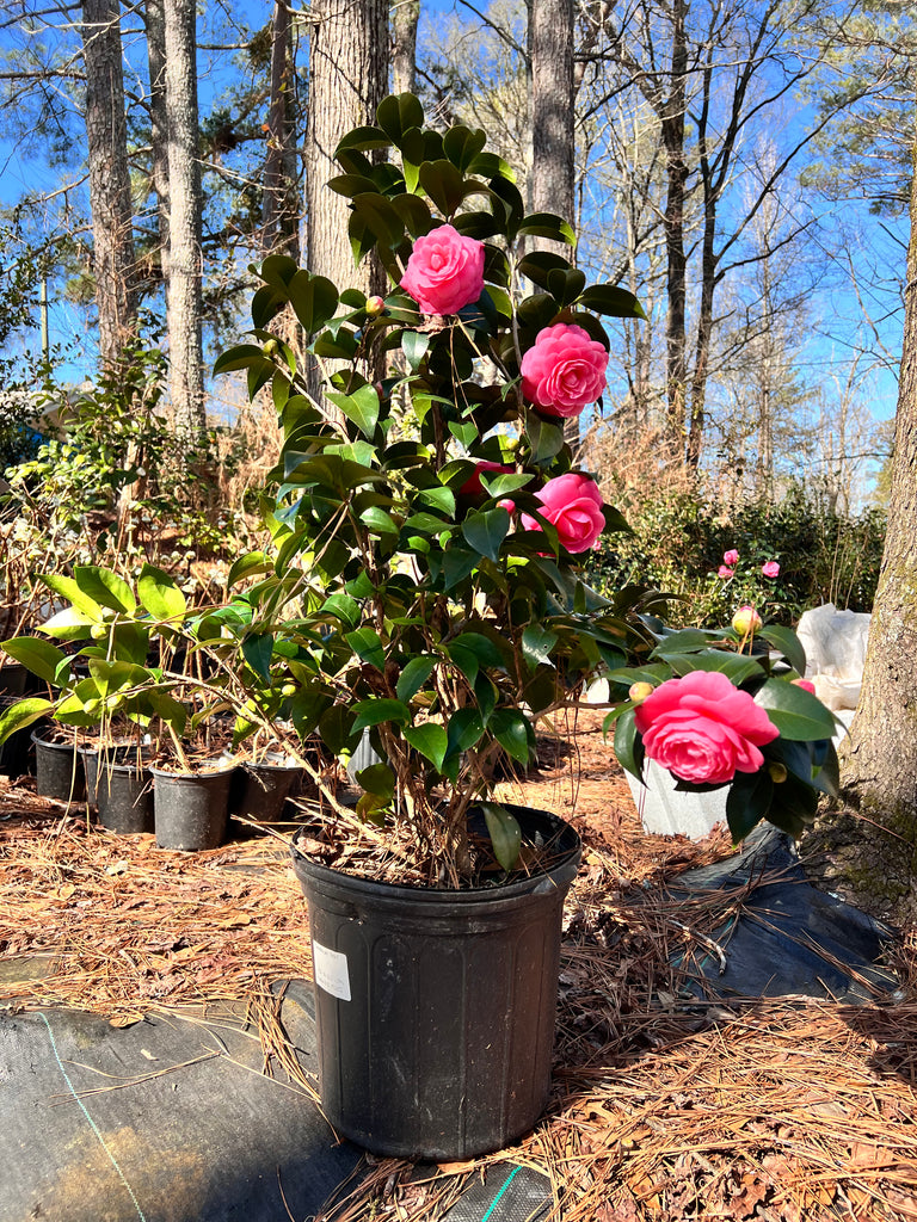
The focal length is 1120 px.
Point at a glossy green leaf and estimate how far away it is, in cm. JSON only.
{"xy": [795, 711], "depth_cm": 82.1}
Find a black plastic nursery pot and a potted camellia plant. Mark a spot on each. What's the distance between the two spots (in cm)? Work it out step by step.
Black plastic nursery pot: at (437, 1004), depth ≈ 111.2 cm
Potted camellia plant: at (457, 629), depth ≈ 113.6 cm
Offset across the image ≈ 37.2 cm
Depth offset = 113.6 - 111.2 = 2.4 cm
Total distance = sqrt(offset across the image^2 + depth offset^2) = sqrt(37.2^2 + 2.4^2) = 37.3 cm
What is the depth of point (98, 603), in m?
1.075
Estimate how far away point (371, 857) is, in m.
1.271
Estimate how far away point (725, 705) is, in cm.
78.8
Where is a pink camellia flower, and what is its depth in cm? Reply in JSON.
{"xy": [703, 728], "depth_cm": 78.2}
